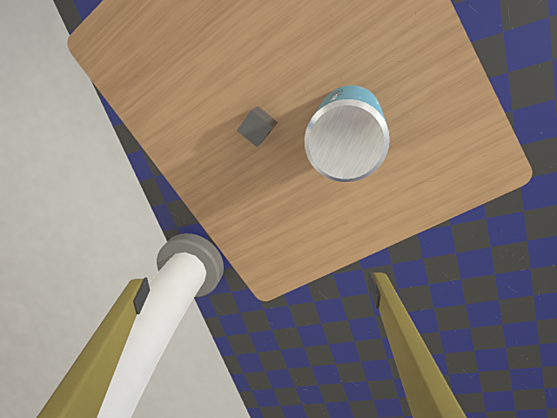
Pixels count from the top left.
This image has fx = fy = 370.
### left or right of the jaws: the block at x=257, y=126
left

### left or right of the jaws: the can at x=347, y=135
right

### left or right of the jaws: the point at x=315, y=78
right

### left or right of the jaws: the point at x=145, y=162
left

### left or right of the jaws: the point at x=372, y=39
right

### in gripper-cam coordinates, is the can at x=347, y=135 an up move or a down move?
up

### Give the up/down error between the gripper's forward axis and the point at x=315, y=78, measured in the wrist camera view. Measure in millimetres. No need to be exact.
up 39 mm

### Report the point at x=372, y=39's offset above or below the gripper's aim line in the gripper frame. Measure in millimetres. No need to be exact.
up 77 mm

